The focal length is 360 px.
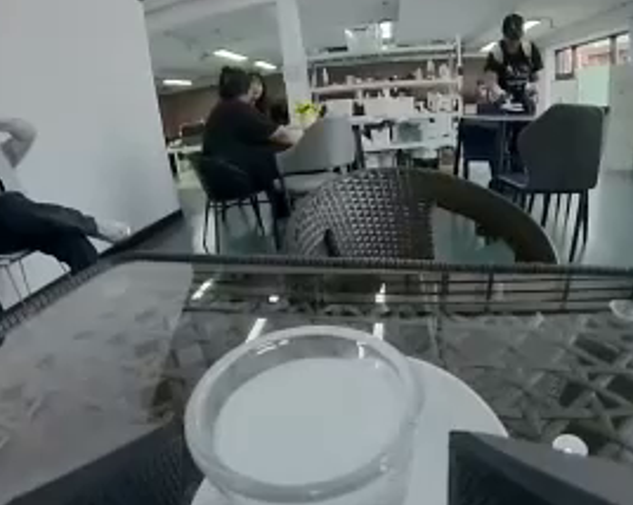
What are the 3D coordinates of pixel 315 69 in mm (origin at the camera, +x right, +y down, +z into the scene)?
(-19, -2270, 4145)

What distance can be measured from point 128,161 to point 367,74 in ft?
9.910

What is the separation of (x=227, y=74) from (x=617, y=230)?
8.669 ft

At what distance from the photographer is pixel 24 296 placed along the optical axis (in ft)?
5.258

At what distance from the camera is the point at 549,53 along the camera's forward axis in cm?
577.4

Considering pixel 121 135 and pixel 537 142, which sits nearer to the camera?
pixel 537 142

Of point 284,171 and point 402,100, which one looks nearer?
point 284,171

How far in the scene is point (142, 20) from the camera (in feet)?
8.131

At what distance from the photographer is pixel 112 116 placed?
2.232 m

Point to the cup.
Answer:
(305, 454)

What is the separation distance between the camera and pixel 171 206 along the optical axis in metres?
2.968

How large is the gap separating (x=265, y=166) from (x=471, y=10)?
4480 mm

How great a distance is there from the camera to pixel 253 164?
190.3cm

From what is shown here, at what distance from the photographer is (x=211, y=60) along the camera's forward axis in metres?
5.827

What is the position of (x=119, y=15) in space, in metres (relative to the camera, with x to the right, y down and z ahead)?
(-1.484, -1.794, 2.212)

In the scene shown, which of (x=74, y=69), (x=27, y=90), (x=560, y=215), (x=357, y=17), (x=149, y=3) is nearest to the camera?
(x=27, y=90)

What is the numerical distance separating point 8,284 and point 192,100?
607.3 cm

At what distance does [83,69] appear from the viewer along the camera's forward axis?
76.53 inches
